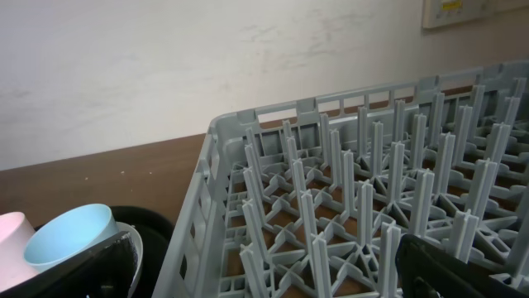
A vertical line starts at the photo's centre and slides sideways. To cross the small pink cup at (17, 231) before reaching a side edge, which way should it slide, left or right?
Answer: Left.
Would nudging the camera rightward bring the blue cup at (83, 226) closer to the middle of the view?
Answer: No.
